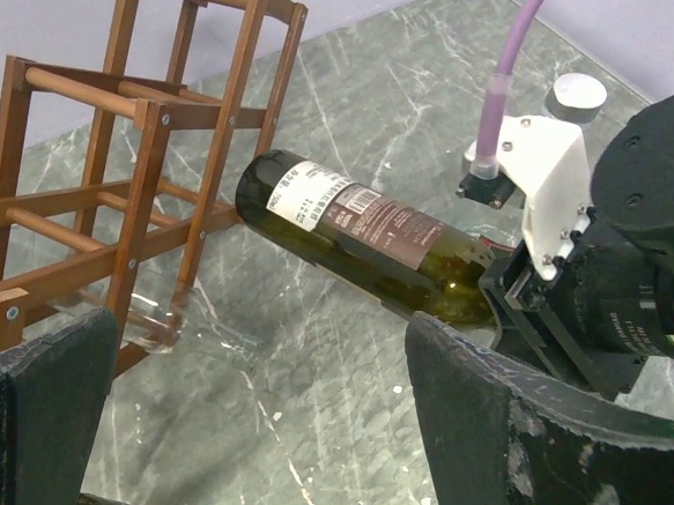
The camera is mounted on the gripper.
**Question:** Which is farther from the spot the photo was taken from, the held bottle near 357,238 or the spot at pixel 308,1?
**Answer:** the spot at pixel 308,1

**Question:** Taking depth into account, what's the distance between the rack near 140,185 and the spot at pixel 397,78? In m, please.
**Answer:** around 0.459 m

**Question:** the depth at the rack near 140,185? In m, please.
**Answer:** around 0.323 m

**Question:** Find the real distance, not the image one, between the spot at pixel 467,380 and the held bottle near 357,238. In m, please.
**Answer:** around 0.252 m

